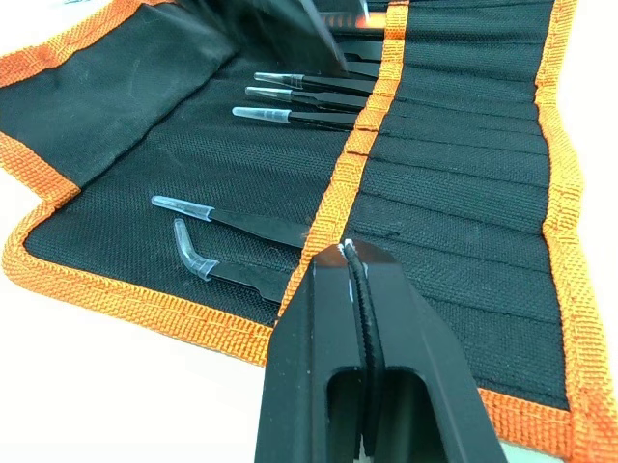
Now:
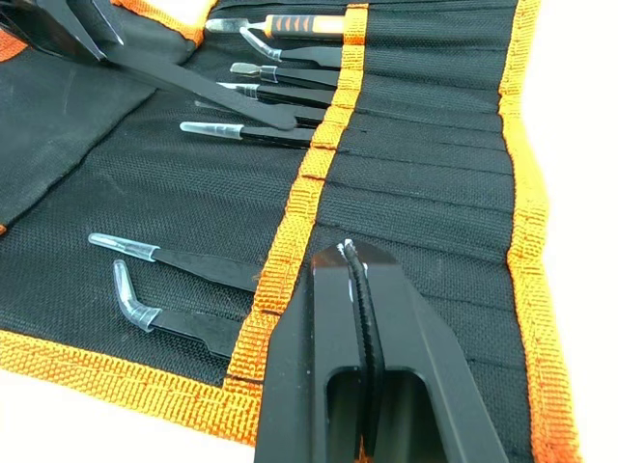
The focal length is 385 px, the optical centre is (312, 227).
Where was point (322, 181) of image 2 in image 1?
[365, 157]
